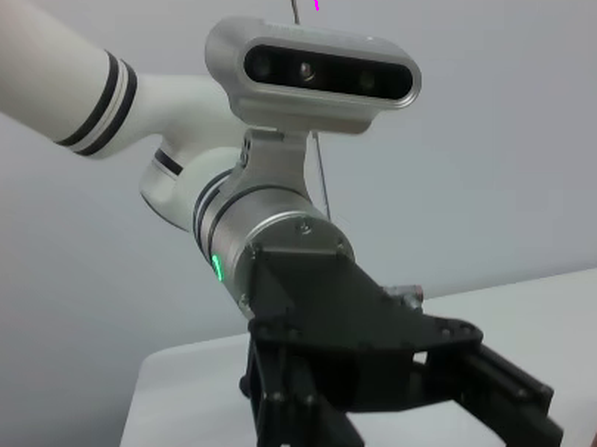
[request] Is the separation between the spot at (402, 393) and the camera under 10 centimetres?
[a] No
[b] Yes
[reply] a
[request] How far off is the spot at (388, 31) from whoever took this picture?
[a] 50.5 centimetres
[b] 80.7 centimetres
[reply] b
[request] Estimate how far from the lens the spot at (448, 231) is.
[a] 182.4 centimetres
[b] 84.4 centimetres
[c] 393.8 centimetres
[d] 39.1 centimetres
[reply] b
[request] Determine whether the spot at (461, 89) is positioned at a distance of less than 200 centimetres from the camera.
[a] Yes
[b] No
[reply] a
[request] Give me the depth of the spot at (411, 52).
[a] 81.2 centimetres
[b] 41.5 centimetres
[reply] a
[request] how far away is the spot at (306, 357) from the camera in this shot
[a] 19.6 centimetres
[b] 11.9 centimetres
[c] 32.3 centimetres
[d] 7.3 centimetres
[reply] c
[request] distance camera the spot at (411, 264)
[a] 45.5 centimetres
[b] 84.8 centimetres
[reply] b
